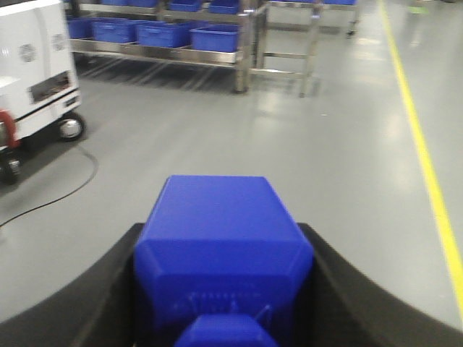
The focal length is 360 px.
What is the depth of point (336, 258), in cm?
9.9
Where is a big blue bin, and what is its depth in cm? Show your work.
Position in the image: (221, 249)
Edge pixels: (134, 261), (312, 260)
Size in the image = sqrt((312 - 134)^2 + (261 - 260)^2) = 178 px
Real size: about 4.6 cm
Distance = focal length * real size / size in the image = 360 * 4.6 / 178 = 9.3 cm
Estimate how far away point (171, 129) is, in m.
2.41
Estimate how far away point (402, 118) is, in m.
2.55
